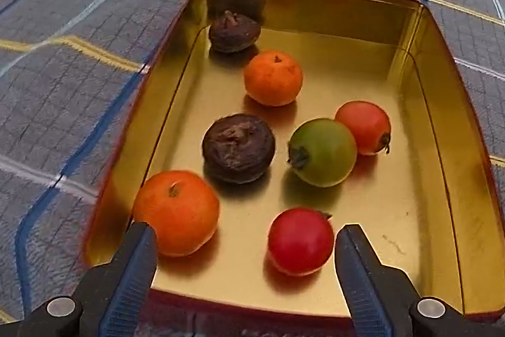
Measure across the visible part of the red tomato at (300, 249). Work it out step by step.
True span ≈ 3.0 cm
Edges: (300, 207), (300, 275)
Span in the image = 275 - 207 = 68 px
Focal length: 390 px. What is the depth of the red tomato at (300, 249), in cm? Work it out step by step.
Distance = focal length × true span / span in the image = 390 × 3.0 / 68 = 17.2 cm
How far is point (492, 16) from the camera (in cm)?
36.7
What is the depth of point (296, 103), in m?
0.26
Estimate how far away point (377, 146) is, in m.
0.21
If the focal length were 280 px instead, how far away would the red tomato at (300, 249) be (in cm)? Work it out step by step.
Distance = focal length × true span / span in the image = 280 × 3.0 / 68 = 12.4 cm
